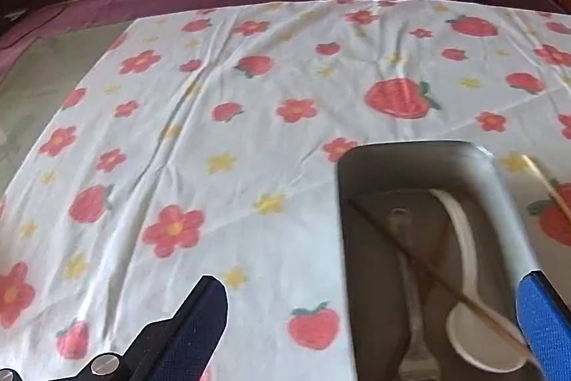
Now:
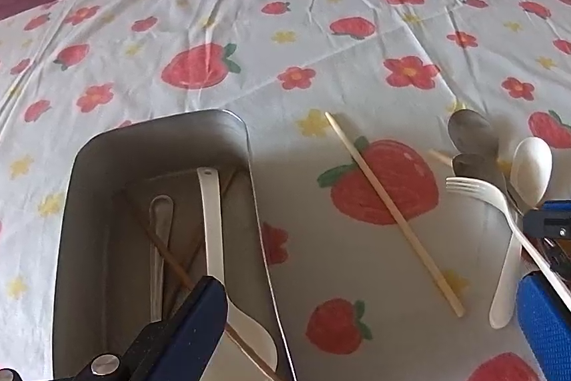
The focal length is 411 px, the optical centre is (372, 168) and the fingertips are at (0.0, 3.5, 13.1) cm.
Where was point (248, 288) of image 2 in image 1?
[487, 288]
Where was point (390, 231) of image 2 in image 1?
out of view
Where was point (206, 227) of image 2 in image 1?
[457, 238]
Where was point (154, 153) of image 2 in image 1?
[397, 170]
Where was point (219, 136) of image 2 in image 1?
[458, 164]
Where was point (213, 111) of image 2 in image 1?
[458, 142]
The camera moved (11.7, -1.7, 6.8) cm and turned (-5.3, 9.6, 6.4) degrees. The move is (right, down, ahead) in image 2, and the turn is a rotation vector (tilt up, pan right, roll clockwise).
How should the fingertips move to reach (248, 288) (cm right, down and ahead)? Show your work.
In image 1: (487, 288)
Lens distortion: too large to triangulate
Depth ≈ 23.4 cm
Right of the camera ≈ -7.5 cm
Down from the camera ≈ 7.3 cm
Offset = (right, down, depth) - fingertips = (-7.5, 7.3, 23.4) - (0.0, 3.5, 13.1) = (-7.5, 3.8, 10.3) cm
Between the fingers? no
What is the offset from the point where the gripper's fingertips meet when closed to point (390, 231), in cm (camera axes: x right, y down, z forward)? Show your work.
In image 1: out of view, so can't triangulate
Depth ≈ 27.0 cm
Right of the camera = (x - centre x) · depth / focal length = (390 - 372) · 27.0 / 411 = 1.2 cm
Down from the camera = (y - centre y) · depth / focal length = (231 - 168) · 27.0 / 411 = 4.1 cm
Offset = (right, down, depth) - fingertips = (1.2, 4.1, 27.0) - (0.0, 3.5, 13.1) = (1.2, 0.6, 13.9) cm
Between the fingers? no
